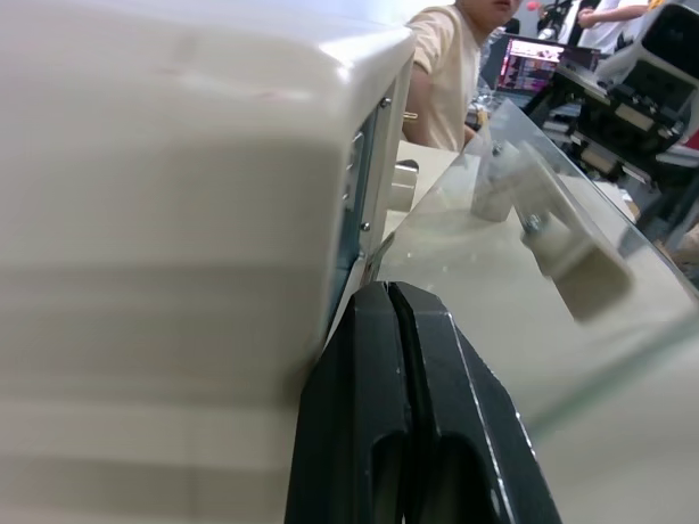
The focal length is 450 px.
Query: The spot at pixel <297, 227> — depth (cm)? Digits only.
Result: 6.5
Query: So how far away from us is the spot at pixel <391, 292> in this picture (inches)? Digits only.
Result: 3.4
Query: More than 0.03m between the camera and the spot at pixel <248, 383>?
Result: Yes.
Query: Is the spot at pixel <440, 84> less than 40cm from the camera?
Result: No.
